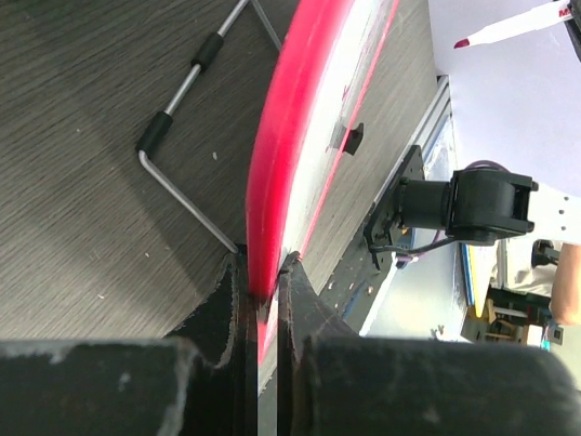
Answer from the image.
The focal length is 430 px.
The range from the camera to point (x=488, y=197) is 47.8 centimetres.
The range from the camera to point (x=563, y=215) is 48.0 centimetres.
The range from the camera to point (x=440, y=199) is 52.1 centimetres.
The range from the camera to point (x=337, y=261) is 44.8 centimetres.
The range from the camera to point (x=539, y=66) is 65.9 centimetres.
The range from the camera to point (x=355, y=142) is 40.6 centimetres.
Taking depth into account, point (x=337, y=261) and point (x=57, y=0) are 33.7 centimetres apart.
